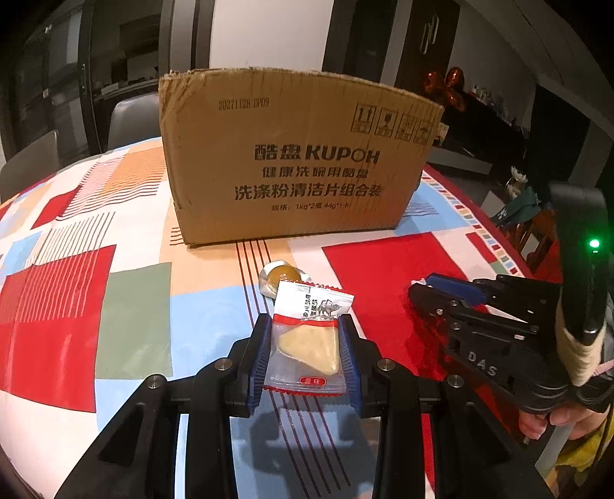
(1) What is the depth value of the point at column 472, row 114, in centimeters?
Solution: 191.8
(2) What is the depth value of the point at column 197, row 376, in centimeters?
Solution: 6.8
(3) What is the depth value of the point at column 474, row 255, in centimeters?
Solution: 25.8
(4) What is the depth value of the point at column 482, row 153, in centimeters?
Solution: 234.8
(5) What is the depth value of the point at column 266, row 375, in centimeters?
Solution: 10.7
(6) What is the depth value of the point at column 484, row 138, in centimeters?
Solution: 219.6
